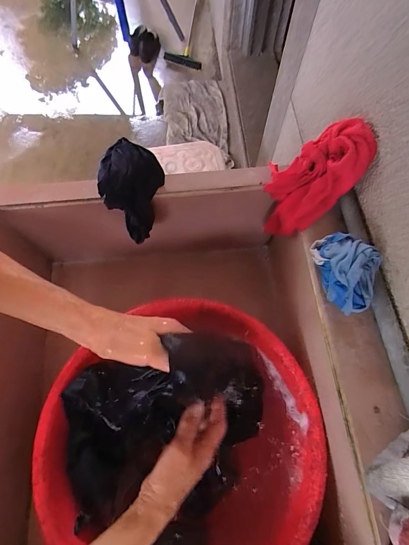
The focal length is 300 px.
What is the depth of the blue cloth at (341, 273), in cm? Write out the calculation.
Edge pixels: (345, 233), (345, 315)
True size ~ 9.9 cm
Apparent size = 315 - 233 = 82 px
Distance = focal length * true size / apparent size = 300 * 9.9 / 82 = 36.2 cm
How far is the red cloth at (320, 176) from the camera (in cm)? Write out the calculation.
Edge pixels: (264, 222), (377, 150)
True size ~ 19.1 cm
Apparent size = sqrt((377 - 264)**2 + (222 - 150)**2) = 134 px
Distance = focal length * true size / apparent size = 300 * 19.1 / 134 = 42.8 cm
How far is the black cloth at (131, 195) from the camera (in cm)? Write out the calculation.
Edge pixels: (135, 143), (136, 243)
True size ~ 14.3 cm
Apparent size = sqrt((136 - 135)**2 + (243 - 143)**2) = 100 px
Distance = focal length * true size / apparent size = 300 * 14.3 / 100 = 42.9 cm
